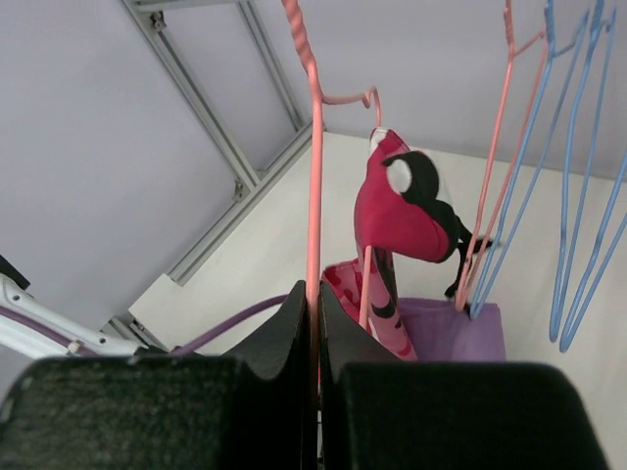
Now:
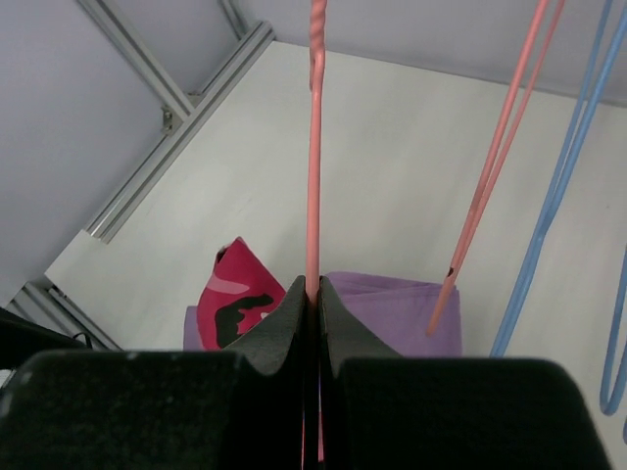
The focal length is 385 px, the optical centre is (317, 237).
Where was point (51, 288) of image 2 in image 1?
[132, 322]
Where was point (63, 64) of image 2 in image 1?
[169, 146]
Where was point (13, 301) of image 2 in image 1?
[101, 331]
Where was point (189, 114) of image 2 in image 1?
[256, 185]
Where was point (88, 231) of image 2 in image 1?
[168, 275]
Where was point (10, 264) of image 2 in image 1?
[105, 299]
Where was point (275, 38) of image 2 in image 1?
[326, 130]
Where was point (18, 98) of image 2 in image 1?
[136, 170]
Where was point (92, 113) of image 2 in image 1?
[183, 182]
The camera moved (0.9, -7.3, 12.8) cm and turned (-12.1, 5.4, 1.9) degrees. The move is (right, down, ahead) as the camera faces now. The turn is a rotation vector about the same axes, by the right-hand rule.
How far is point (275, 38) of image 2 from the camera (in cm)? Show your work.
Same point in image 1: (326, 130)
Lens distortion: small
Without the rotation = (326, 130) rotated by (12.1, -5.4, -1.9) degrees = (283, 35)
Disparity in x = 283 - 275 = 8 px, too small to triangulate
Depth by eye ~ 90.8 cm
